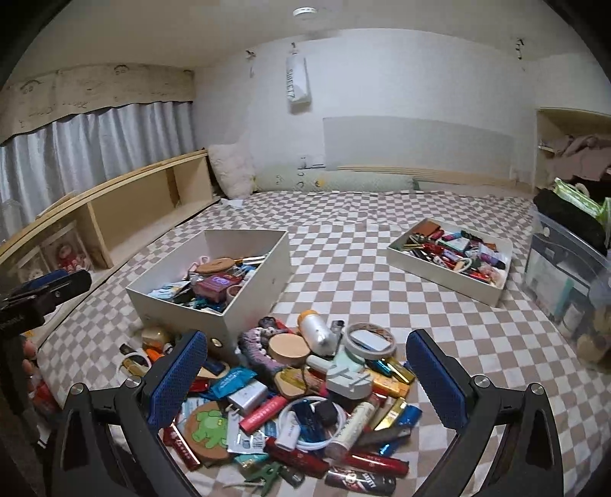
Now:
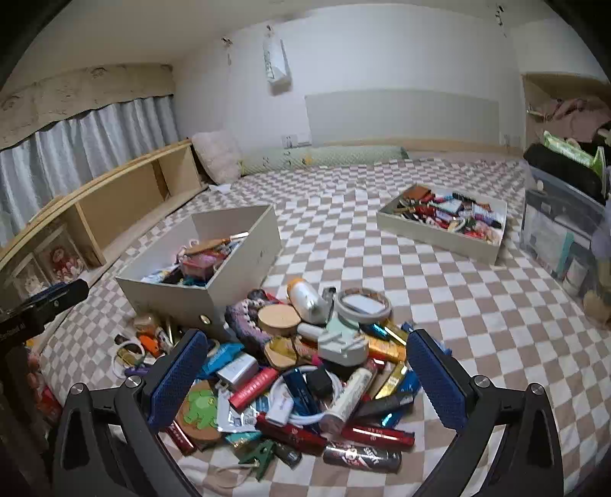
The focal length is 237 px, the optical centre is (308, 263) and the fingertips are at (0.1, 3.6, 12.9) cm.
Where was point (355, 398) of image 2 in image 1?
[359, 429]
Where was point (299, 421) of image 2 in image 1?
[305, 446]
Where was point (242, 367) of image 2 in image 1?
[253, 393]
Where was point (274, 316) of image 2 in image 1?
[284, 346]
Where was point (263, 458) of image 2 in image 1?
[269, 478]
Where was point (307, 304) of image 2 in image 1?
[318, 338]
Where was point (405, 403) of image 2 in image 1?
[403, 436]
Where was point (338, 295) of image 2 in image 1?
[346, 329]
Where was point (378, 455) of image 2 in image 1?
[375, 480]
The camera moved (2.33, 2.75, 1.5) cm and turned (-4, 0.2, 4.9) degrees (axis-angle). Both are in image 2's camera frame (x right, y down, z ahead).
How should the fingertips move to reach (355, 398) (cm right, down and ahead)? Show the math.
In image 1: (359, 429)
Lens distortion: too large to triangulate
Depth by eye: about 21.6 cm
Right of the camera: about 5.0 cm
Down from the camera: about 14.3 cm
From the fingertips = (right, down, depth) - fingertips = (5.0, 14.3, 21.6) - (0.1, 3.6, 12.9) = (4.9, 10.7, 8.7) cm
If I closed now, would that point be between the fingertips? no
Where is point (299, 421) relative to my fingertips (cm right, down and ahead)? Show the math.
In image 1: (305, 446)
Lens distortion: too large to triangulate
Depth by eye: about 21.4 cm
Right of the camera: about -0.9 cm
Down from the camera: about 17.0 cm
From the fingertips = (right, down, depth) - fingertips = (-0.9, 17.0, 21.4) - (0.1, 3.6, 12.9) = (-1.0, 13.4, 8.5) cm
If I closed now, would that point be between the fingertips? no
